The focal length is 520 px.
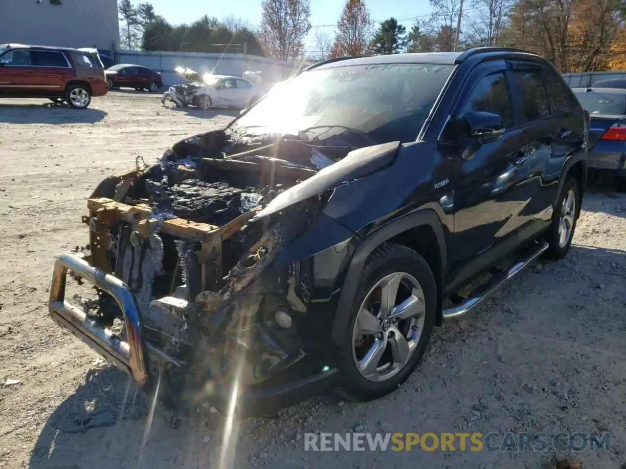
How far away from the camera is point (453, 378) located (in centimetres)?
323

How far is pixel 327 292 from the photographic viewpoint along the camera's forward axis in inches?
95.9

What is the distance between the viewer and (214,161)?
3.49 metres

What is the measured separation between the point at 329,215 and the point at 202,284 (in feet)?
2.25

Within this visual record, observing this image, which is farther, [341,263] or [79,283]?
[79,283]

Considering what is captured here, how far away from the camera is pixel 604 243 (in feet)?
18.9

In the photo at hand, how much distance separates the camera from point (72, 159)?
31.5 ft

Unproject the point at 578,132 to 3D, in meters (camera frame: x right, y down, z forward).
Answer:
(2.59, -1.00, 5.09)

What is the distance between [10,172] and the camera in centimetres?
828

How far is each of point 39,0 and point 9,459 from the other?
4078cm

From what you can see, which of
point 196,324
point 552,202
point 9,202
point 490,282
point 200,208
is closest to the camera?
point 196,324

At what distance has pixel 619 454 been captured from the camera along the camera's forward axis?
2.62 meters

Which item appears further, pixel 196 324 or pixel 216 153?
pixel 216 153

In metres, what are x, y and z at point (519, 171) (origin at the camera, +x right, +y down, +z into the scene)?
(1.54, -0.47, 3.88)

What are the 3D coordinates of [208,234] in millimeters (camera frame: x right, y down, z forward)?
(-484, -1, 2416)

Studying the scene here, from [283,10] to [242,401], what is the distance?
42897 millimetres

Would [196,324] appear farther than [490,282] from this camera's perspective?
No

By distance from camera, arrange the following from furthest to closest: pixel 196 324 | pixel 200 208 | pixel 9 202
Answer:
1. pixel 9 202
2. pixel 200 208
3. pixel 196 324

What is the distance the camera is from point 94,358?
3.39 meters

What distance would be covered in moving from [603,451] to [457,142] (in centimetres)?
185

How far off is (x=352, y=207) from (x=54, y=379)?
2132mm

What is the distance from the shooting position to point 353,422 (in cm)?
284

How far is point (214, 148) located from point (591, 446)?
3.03m
